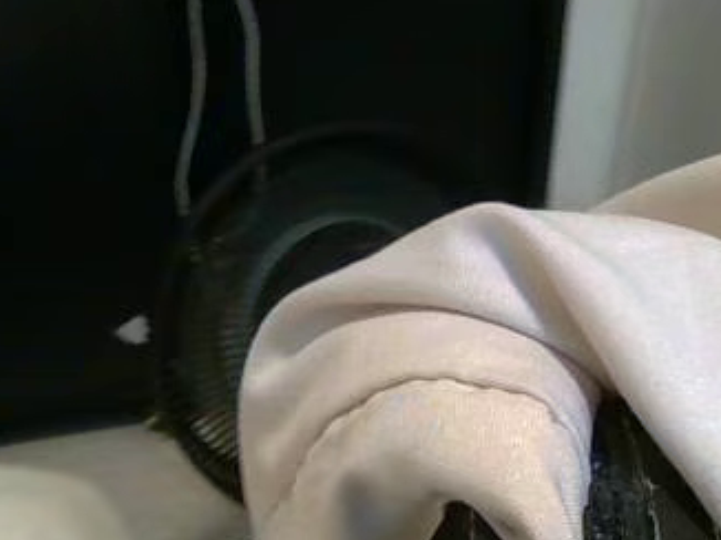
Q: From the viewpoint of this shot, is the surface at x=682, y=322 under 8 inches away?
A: yes
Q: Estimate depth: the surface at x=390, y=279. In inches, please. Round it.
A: Estimated at 4 inches.
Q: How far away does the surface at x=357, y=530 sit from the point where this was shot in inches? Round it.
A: I'd estimate 4 inches.
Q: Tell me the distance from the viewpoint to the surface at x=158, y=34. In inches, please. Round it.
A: 38 inches from the camera.
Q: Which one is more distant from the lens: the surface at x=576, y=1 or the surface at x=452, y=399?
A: The surface at x=576, y=1, it's more distant.
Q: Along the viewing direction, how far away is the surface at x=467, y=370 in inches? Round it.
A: Estimated at 3 inches.
